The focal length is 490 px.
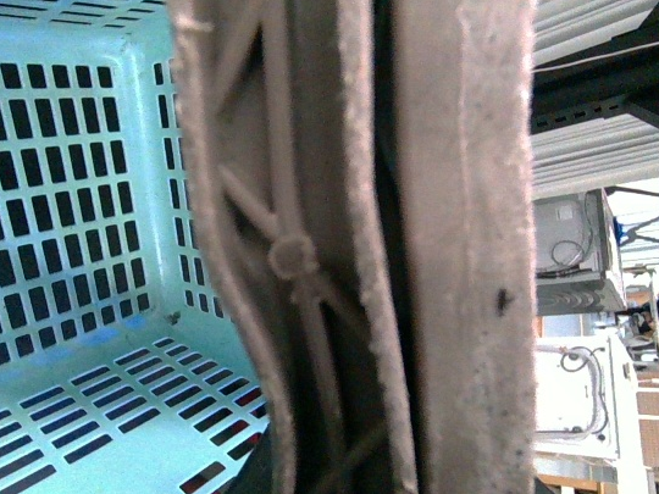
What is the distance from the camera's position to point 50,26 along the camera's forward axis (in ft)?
0.89

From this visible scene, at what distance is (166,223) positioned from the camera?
0.34 metres

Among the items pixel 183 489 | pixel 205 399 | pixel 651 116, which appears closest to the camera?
pixel 183 489

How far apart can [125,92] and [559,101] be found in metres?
0.61

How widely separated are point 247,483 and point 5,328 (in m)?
0.27

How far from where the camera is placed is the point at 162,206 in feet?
1.10

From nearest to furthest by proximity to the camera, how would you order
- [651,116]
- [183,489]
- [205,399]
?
[183,489]
[205,399]
[651,116]

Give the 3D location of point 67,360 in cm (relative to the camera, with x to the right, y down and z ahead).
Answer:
(-17.0, 7.4, 30.8)

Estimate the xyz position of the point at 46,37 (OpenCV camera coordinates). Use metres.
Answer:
(-0.160, -0.118, 0.275)

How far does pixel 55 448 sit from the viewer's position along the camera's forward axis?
0.25 m

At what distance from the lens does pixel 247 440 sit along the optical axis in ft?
0.87

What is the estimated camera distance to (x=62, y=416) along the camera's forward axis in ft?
0.89

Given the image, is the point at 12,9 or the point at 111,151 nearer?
the point at 12,9

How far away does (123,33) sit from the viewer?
29.9 cm

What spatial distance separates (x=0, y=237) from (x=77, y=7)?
13.3cm

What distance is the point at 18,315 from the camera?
286 millimetres

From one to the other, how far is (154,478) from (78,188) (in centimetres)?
18.1

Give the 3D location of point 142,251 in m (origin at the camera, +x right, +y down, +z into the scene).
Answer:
(-0.133, 0.004, 0.342)

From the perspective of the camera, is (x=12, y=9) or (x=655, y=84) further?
(x=655, y=84)

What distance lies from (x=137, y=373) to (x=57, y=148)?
0.15 meters

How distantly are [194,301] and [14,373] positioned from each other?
0.382ft

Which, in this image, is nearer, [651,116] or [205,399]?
[205,399]

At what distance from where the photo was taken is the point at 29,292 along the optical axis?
0.29 m
